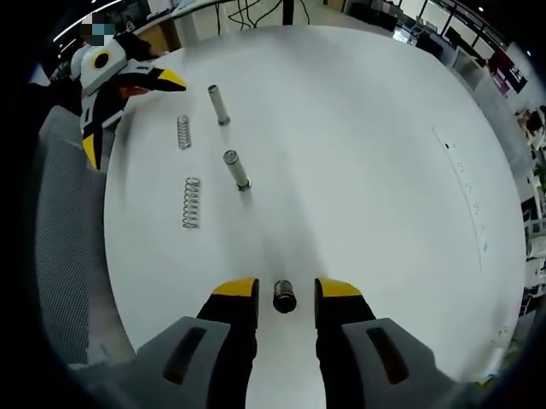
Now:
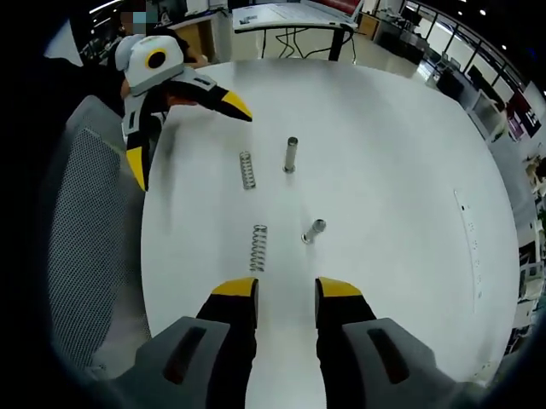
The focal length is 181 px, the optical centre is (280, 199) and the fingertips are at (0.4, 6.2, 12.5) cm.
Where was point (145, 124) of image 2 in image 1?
[98, 116]
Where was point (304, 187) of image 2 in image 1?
[248, 141]
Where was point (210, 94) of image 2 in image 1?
[149, 76]
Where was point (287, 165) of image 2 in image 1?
[220, 118]
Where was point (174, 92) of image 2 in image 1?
[123, 84]
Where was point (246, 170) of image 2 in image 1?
[182, 133]
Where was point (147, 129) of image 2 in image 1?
[99, 119]
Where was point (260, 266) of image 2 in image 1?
[193, 222]
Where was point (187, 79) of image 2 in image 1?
[131, 70]
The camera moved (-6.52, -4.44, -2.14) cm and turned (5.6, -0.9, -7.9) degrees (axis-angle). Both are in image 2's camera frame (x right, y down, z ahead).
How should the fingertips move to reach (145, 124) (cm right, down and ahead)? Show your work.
In image 1: (98, 116)
Lens distortion: too large to triangulate
Estimated depth ≈ 15.5 cm
Right of the camera ≈ -15.9 cm
Down from the camera ≈ -8.8 cm
From the fingertips = (right, down, depth) − fingertips = (-15.9, -8.8, 15.5) − (0.4, 6.2, 12.5) = (-16.3, -15.0, 3.0) cm
Between the fingers? no
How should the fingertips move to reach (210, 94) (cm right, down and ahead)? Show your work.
In image 1: (149, 76)
Lens distortion: too large to triangulate
Estimated depth ≈ 18.9 cm
Right of the camera ≈ -8.9 cm
Down from the camera ≈ -13.4 cm
From the fingertips = (right, down, depth) − fingertips = (-8.9, -13.4, 18.9) − (0.4, 6.2, 12.5) = (-9.3, -19.6, 6.4) cm
Between the fingers? no
